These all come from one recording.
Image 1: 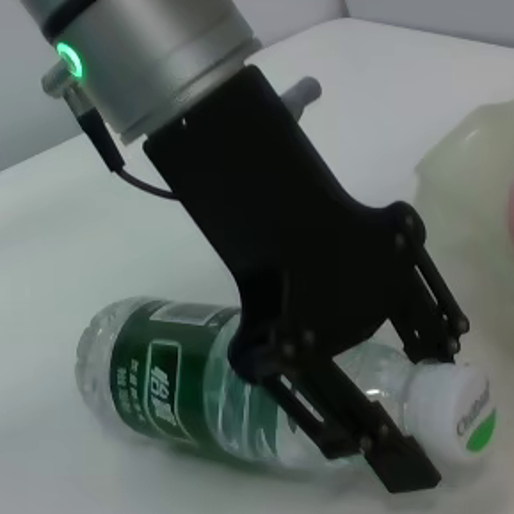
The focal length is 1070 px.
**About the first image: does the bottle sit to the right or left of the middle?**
left

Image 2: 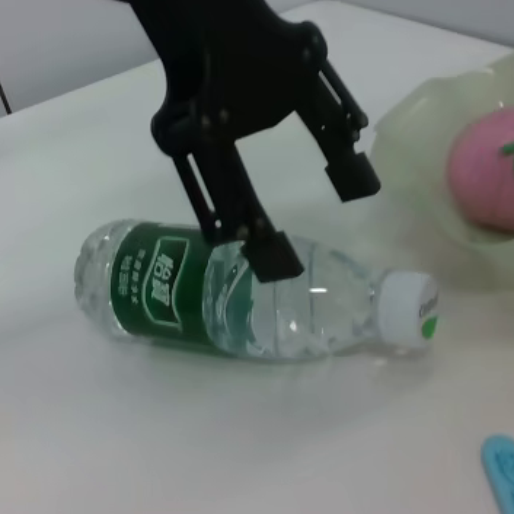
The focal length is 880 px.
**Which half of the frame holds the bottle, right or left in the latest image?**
left

